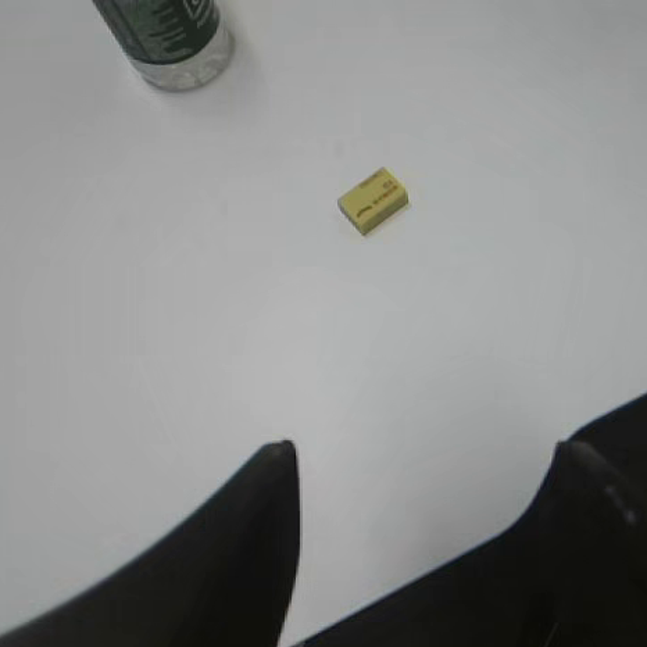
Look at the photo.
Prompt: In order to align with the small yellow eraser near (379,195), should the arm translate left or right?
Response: Left, I think.

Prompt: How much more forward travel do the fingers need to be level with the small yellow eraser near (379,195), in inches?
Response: Looks like 10.1 inches.

